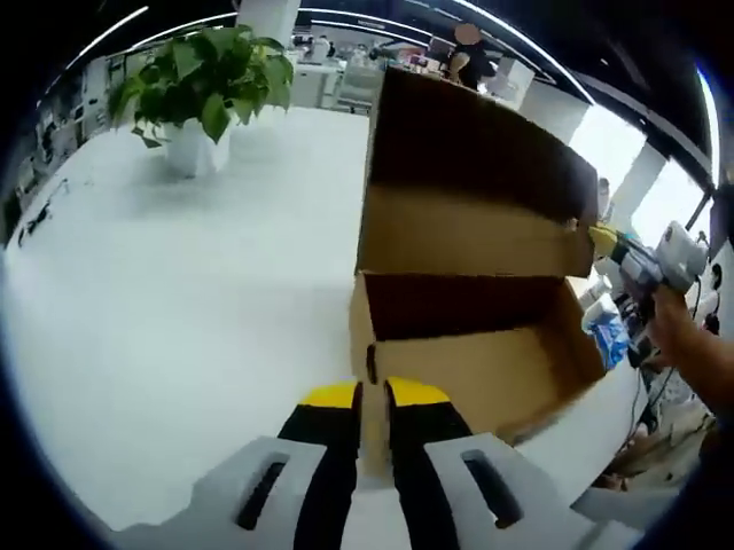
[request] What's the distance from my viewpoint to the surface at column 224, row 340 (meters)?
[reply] 0.211 meters
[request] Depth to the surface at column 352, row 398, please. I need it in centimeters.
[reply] 9.1 centimeters
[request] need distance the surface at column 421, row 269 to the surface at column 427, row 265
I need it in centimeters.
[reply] 0.6 centimeters
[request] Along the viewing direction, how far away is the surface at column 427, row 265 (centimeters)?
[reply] 20.9 centimeters
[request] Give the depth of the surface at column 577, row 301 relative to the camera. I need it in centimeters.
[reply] 24.8 centimeters
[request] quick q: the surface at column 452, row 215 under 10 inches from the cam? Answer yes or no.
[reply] yes
